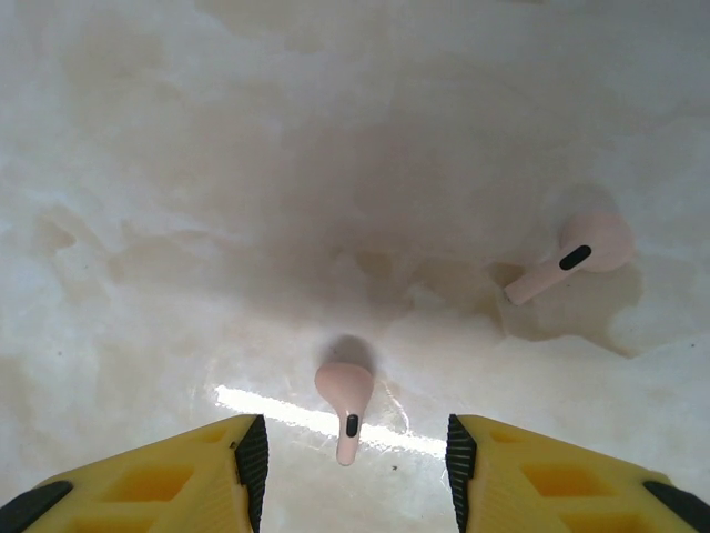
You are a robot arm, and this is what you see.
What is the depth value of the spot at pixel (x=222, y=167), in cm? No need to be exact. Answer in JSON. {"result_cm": 12}
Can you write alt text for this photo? Pale pink earbuds lie on a glossy marbled surface in front of an open yellow gripper.
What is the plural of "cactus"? The plural of "cactus" is "cacti" or "cactuses".
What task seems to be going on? A yellow gripper seems to be getting ready to pick up a small item from a marbled surface.
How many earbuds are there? There are two earbuds.
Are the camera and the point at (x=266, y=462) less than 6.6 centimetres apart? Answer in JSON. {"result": false}
